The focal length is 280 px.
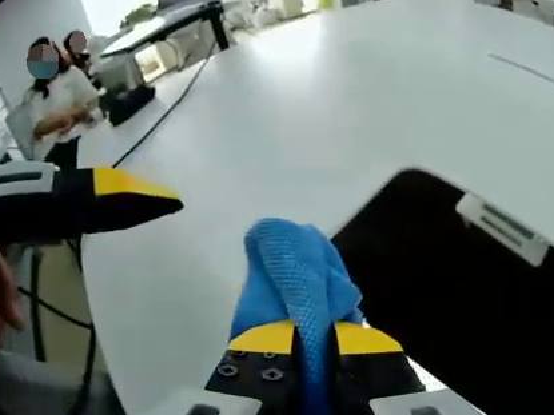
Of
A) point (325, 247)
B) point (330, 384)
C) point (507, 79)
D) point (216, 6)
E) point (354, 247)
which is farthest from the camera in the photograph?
point (216, 6)

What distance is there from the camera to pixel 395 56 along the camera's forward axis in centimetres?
32.8

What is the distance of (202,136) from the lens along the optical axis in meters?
0.29

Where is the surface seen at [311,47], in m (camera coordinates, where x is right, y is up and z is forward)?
(0.054, 0.267, 0.414)

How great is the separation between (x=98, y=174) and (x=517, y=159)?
28.7cm

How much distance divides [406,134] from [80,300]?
320 millimetres

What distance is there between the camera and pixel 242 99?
1.083ft

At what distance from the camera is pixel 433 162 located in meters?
0.19

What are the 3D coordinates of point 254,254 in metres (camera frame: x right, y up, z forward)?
(-0.011, -0.022, 0.129)

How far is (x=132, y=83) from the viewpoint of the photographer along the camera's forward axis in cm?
169.2

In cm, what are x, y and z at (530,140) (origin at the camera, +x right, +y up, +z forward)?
(22.9, 5.9, 17.3)

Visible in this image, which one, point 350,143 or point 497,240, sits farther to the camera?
point 350,143

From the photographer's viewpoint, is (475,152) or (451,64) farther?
(451,64)

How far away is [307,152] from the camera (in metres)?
0.23

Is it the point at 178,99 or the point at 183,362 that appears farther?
the point at 178,99

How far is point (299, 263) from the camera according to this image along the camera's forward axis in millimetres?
115

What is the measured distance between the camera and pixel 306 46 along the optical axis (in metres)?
0.42

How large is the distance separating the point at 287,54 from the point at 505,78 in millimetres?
334

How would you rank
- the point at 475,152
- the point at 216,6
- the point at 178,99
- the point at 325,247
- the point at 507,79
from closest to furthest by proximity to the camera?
the point at 325,247
the point at 475,152
the point at 507,79
the point at 178,99
the point at 216,6

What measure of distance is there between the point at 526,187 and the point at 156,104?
489 mm

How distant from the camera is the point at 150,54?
3162 millimetres

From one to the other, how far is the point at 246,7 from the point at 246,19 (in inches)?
8.92

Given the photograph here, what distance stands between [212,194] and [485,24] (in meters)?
0.68
